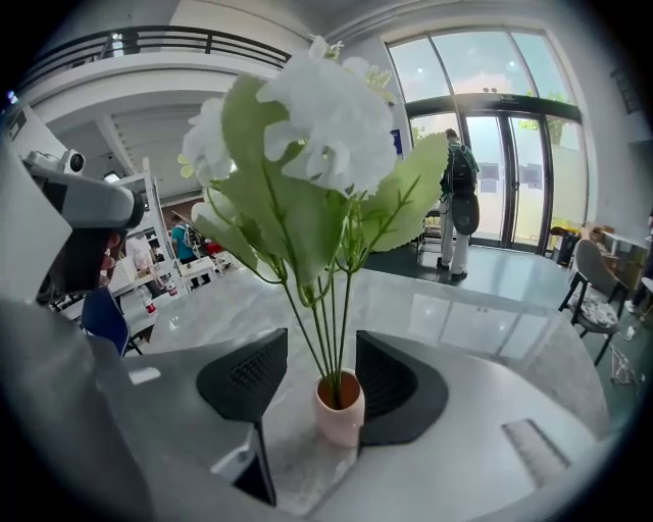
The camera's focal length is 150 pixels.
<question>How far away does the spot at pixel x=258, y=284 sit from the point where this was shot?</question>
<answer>~21.4 inches.</answer>
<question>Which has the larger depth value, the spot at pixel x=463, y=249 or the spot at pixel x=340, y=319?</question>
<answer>The spot at pixel x=463, y=249.</answer>
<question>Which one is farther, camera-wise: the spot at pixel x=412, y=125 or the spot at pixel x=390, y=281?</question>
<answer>The spot at pixel x=412, y=125.</answer>
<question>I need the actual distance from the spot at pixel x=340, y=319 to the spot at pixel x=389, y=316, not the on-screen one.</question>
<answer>~4.4 inches.</answer>
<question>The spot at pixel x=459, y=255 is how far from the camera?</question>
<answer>~54.8 inches.</answer>
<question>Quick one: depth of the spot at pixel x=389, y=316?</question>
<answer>~12.8 inches.</answer>
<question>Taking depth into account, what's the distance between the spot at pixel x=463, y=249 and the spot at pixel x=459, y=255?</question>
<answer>~3.2 inches.</answer>
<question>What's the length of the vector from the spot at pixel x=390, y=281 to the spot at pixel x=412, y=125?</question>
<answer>~128.6 inches.</answer>
